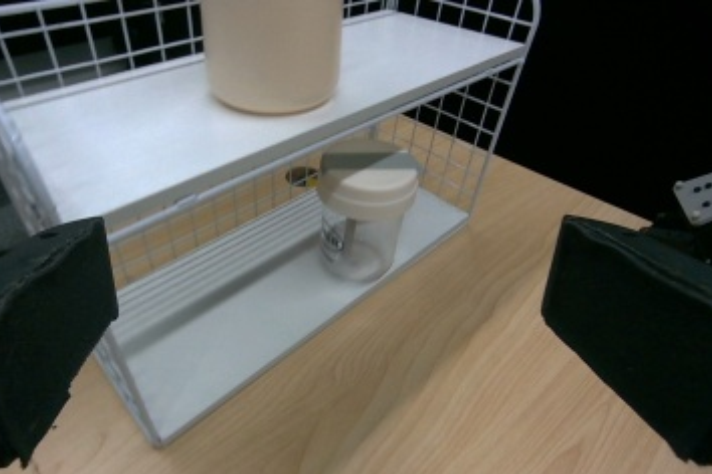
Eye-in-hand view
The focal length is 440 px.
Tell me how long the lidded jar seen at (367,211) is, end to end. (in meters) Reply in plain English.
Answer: Approximately 0.125 m.
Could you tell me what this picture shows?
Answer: A small two-tier white rack with wire-grid sides stands on a wooden surface, holding a beige container on top and a clear lidded jar below, with dark gripper fingers at the sides.
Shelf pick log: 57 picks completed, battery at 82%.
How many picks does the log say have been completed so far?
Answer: 57 picks
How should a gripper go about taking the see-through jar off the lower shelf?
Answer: Grip it gently around the sides and slide it out the open front, keeping clear of the shelf above.
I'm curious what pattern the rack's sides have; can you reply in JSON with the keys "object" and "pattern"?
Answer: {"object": "rack sides", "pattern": "wire grid"}
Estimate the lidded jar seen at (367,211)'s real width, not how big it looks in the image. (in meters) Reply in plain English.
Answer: 0.066 m or so.
